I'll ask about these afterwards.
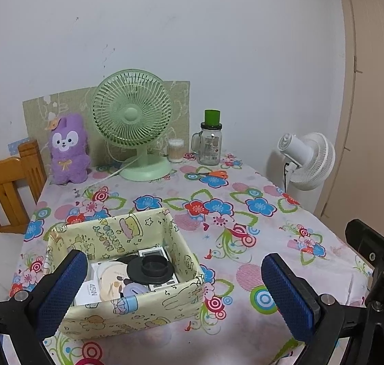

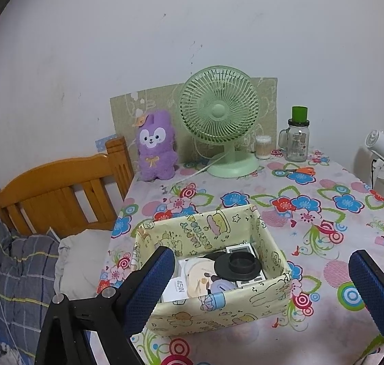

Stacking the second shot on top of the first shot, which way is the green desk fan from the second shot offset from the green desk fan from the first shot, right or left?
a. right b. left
a.
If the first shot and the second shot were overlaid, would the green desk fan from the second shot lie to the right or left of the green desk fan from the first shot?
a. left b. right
b.
